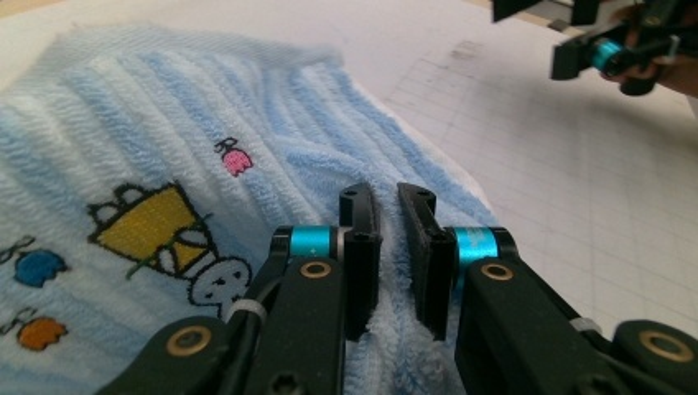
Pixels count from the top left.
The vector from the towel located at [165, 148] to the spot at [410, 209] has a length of 6.8 cm.
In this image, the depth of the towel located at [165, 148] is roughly 9.6 cm.
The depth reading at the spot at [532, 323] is 5.6 cm.
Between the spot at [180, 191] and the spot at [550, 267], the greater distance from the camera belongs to the spot at [550, 267].
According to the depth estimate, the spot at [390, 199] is 12.3 cm from the camera.
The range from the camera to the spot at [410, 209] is 9.7 cm.
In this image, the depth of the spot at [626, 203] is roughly 22.4 cm.
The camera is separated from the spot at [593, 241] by 19.6 cm.
